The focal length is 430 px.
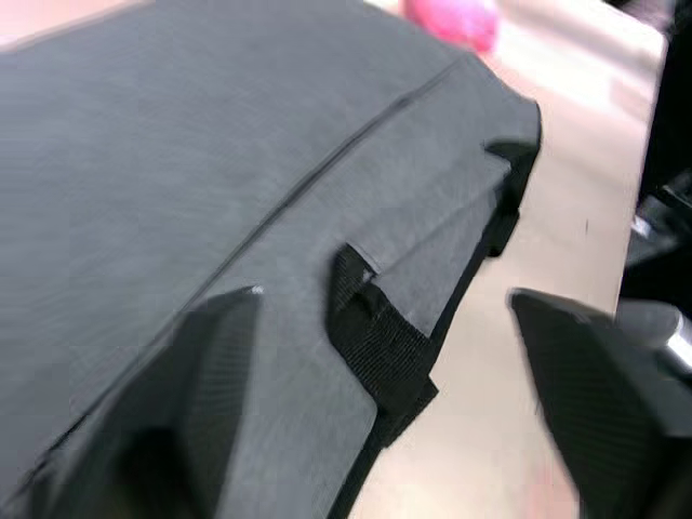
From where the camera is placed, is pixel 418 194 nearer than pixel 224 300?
No

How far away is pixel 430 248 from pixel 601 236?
0.142 meters

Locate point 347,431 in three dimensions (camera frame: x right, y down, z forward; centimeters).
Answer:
(0.0, 6.4, 15.6)

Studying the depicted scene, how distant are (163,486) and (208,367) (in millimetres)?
17

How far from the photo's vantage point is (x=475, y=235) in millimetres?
227

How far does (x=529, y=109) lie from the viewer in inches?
12.12

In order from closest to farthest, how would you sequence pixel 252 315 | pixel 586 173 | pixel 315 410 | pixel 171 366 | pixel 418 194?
pixel 171 366, pixel 252 315, pixel 315 410, pixel 418 194, pixel 586 173

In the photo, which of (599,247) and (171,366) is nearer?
(171,366)

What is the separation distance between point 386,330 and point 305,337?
0.113 ft

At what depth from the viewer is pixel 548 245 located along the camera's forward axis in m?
0.257

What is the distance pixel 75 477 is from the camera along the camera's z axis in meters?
0.054

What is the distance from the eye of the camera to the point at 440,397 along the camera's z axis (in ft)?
0.590

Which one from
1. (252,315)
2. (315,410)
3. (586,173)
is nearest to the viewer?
(252,315)

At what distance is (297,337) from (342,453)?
45mm

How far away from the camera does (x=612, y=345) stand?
2.73 inches

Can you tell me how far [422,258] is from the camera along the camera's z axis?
205mm

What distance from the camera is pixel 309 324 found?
17.2cm

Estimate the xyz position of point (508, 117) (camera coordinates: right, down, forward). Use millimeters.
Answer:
(109, -94, 290)

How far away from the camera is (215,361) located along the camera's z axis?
0.231ft

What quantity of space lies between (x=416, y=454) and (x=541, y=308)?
0.331ft

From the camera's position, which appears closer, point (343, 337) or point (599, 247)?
point (343, 337)

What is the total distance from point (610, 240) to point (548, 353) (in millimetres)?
236

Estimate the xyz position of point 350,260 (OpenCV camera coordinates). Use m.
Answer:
(0.001, 0.002, 0.191)
